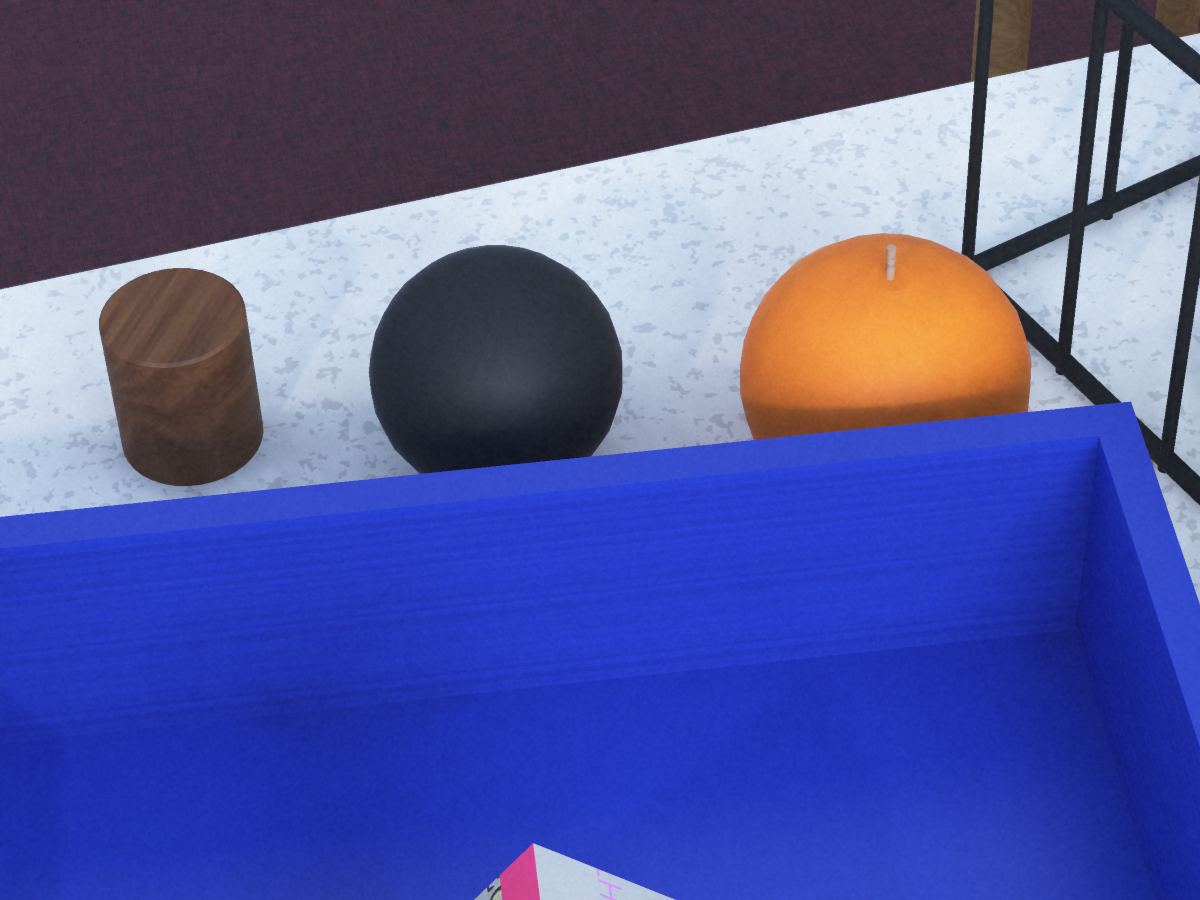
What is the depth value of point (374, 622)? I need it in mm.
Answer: 771 mm, roughly.
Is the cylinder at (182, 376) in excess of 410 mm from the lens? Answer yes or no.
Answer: yes
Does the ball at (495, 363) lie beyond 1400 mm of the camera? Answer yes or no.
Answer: no
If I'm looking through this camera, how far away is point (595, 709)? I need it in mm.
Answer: Roughly 790 mm.
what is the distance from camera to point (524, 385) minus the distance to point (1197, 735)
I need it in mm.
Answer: 114 mm behind.
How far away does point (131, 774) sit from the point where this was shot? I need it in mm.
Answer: Looks like 779 mm.
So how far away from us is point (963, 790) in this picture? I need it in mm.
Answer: Around 768 mm.
